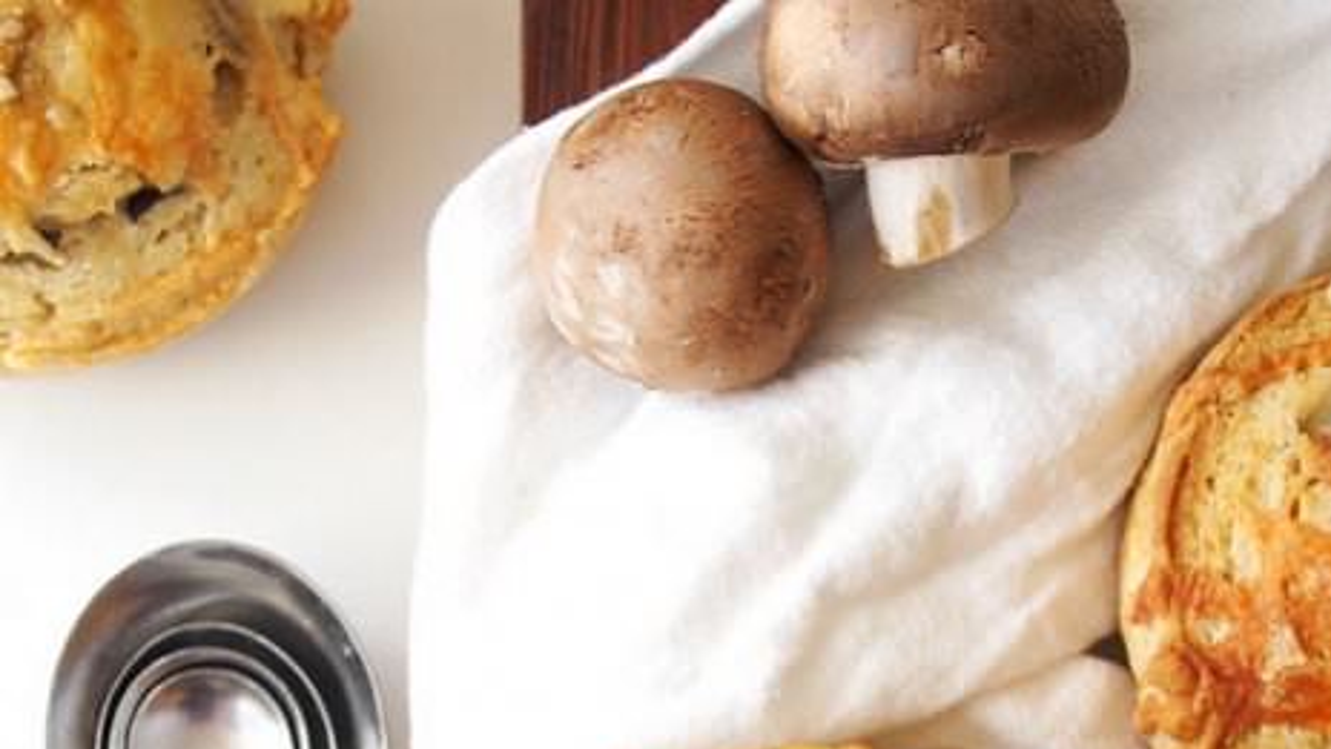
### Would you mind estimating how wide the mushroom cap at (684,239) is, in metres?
roughly 0.045 m

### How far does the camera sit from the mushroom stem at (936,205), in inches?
roughly 22.4 in

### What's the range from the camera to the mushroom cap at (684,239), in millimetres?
roughly 562 mm

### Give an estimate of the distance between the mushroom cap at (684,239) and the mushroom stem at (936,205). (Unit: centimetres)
roughly 3.7 cm

